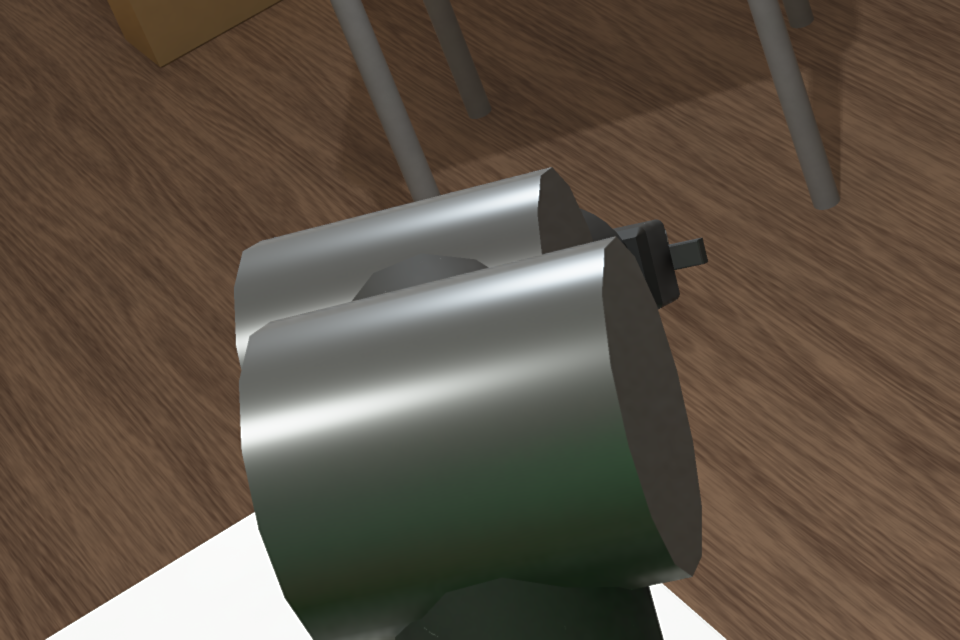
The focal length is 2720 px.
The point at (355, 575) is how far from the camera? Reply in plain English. 0.67 m from the camera.
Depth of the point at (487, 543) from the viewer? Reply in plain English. Close to 0.67 m.
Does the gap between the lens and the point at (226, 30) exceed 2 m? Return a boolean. True
